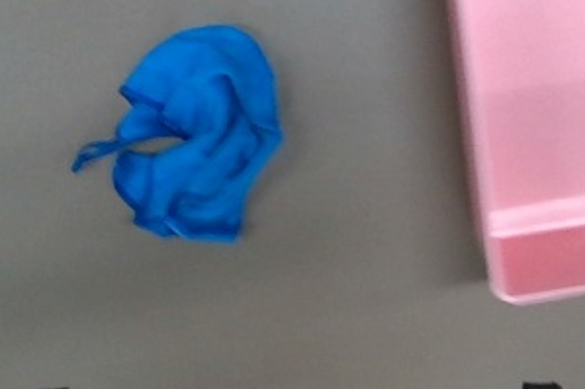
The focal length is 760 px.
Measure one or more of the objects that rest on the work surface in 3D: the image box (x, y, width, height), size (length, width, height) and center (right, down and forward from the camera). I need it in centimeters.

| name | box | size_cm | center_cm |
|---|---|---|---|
| blue cloth | [72, 25, 210, 217] | [15.8, 12.8, 3.5] | [-7.0, -4.7, 57.3] |

